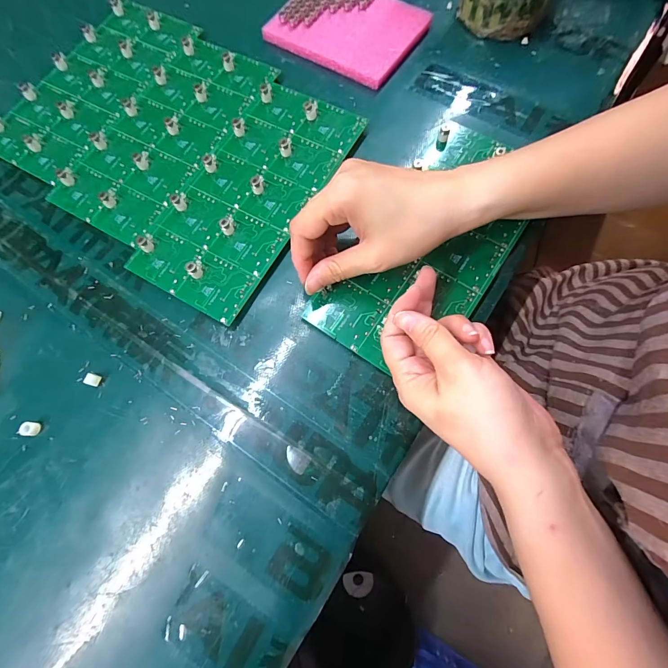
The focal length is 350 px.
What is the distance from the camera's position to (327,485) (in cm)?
23.8

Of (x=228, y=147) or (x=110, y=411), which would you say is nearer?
(x=110, y=411)

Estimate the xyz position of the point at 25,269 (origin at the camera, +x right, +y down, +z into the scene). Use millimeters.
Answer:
(-265, -56, 300)

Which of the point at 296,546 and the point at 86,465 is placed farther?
the point at 86,465

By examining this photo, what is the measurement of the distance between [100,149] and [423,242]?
0.312m

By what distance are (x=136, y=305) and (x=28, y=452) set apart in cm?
13.0

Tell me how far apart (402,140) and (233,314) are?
0.747ft

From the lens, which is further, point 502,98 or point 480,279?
point 502,98

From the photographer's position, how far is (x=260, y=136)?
32.2 centimetres

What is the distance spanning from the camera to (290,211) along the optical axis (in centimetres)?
29.7

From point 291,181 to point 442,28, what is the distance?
0.245 metres

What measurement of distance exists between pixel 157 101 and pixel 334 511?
39.8 centimetres

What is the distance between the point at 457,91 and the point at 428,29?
3.36 inches

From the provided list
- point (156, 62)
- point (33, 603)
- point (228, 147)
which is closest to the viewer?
point (33, 603)

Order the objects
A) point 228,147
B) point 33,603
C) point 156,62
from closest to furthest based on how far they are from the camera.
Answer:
point 33,603, point 228,147, point 156,62

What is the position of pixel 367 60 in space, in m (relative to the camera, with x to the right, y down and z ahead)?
(0.033, -0.268, 0.341)

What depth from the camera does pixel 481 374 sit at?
183 mm

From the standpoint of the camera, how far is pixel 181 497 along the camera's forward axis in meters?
0.240

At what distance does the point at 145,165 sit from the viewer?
314mm

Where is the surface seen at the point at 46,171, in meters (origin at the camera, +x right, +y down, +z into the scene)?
(-0.263, -0.149, 0.319)

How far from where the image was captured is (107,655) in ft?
0.706

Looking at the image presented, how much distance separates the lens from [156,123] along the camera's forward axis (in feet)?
1.082

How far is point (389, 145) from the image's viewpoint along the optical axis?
32.8 cm
